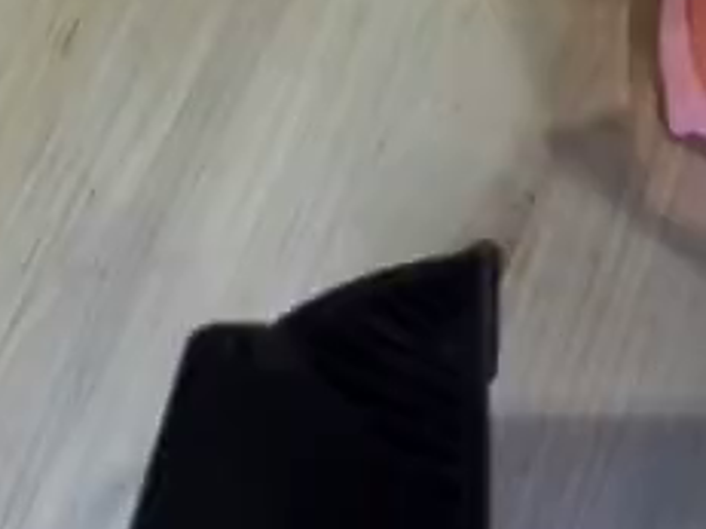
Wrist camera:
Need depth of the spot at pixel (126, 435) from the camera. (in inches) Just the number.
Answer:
12.3
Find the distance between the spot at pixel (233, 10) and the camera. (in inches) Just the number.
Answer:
13.2
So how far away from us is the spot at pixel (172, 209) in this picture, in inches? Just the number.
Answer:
12.8
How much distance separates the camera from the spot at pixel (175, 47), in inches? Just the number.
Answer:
13.2
